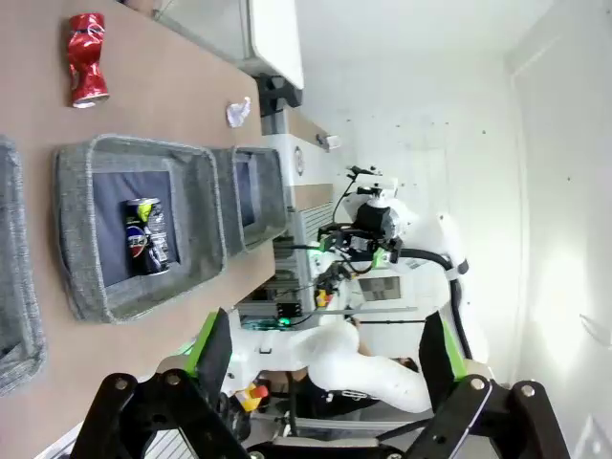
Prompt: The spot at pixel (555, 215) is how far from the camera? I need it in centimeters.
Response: 239 cm

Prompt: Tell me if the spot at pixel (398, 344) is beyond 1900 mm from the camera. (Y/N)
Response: Y

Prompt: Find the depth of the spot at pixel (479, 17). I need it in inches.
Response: 84 in

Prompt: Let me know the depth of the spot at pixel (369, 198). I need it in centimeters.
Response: 65 cm

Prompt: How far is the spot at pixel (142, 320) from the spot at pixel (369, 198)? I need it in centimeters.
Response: 46 cm

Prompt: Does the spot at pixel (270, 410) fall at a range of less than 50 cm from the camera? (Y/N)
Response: N

